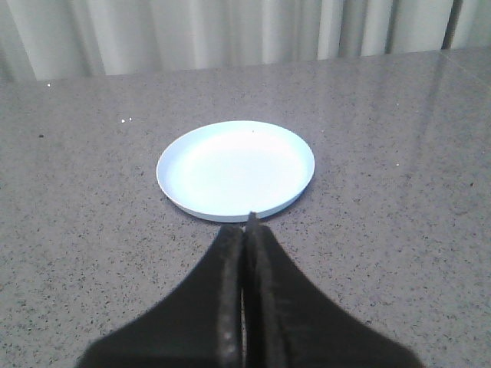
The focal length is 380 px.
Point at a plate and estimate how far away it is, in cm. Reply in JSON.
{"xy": [227, 170], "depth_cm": 46.2}
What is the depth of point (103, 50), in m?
0.701
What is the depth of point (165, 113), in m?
0.593
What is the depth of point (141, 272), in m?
0.348
